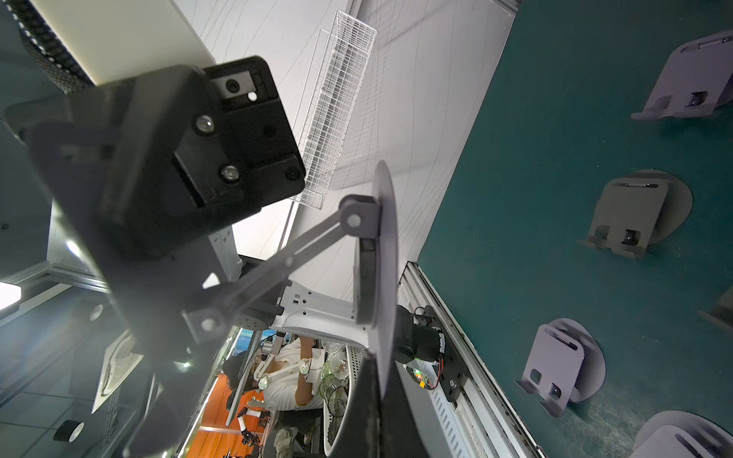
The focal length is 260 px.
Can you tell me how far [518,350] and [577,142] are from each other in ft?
0.97

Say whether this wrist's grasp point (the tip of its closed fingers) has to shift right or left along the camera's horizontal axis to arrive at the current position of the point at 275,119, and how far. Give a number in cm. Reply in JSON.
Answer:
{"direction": "left", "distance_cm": 5.3}

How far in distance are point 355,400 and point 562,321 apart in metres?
0.36

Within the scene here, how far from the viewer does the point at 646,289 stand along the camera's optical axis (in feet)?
0.85

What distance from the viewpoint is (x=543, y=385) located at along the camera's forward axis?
30.8 cm

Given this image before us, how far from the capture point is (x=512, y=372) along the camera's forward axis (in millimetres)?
371

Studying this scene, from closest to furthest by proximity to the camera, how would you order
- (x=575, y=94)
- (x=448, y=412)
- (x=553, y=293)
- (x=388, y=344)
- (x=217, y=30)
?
(x=388, y=344) < (x=553, y=293) < (x=575, y=94) < (x=448, y=412) < (x=217, y=30)

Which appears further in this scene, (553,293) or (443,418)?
(443,418)

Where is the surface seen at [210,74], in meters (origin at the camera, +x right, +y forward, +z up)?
(-0.069, 0.107, 0.057)

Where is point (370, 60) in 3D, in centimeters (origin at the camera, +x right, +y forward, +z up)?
(-1.1, 63.8, 37.5)

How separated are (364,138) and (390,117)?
0.283 ft

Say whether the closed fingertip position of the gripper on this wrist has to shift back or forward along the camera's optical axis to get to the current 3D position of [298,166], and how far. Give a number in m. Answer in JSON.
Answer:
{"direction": "forward", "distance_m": 0.041}

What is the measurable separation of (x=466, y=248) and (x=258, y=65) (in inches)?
20.13

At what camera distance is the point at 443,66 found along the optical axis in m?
0.67

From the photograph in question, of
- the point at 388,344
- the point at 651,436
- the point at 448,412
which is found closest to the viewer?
the point at 388,344

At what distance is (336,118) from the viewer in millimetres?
645

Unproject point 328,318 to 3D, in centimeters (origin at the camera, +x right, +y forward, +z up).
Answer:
(-8.5, 47.4, -16.3)

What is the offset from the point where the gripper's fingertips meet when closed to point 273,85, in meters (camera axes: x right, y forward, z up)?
(-0.053, 0.028, 0.112)

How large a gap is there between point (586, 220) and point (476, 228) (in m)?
0.21

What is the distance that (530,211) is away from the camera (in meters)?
0.42

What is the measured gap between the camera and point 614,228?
288 millimetres

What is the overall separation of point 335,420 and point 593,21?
609 mm

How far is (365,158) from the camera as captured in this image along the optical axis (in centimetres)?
70.5

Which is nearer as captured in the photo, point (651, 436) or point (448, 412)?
point (651, 436)

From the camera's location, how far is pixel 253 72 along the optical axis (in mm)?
116

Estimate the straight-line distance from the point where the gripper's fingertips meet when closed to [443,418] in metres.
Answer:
0.48

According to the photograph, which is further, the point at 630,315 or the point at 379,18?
the point at 379,18
